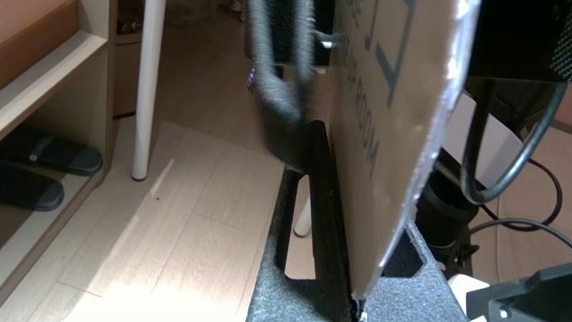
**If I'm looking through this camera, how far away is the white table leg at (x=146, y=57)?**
~1000 mm

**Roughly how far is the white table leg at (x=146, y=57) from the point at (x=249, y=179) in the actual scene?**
~493 mm

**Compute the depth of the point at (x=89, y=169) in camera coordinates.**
~1113 mm

